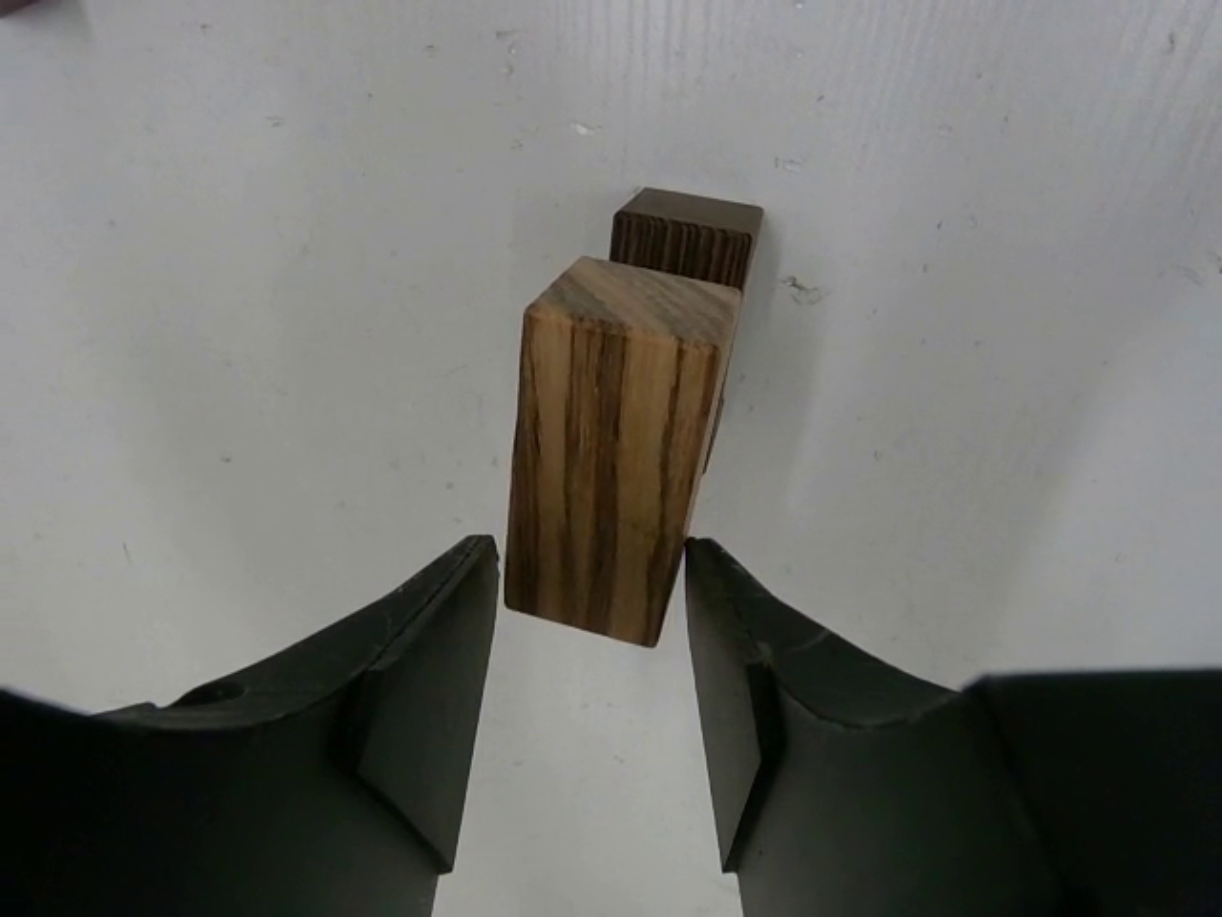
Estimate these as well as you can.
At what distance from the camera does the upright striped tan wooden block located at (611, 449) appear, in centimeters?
11.7 cm
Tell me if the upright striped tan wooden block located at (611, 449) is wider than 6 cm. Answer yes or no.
No
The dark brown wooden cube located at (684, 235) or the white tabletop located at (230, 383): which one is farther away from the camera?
The white tabletop
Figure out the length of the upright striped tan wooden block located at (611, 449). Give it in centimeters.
6.4 cm
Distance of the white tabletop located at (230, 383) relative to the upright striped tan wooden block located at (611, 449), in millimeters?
178 mm
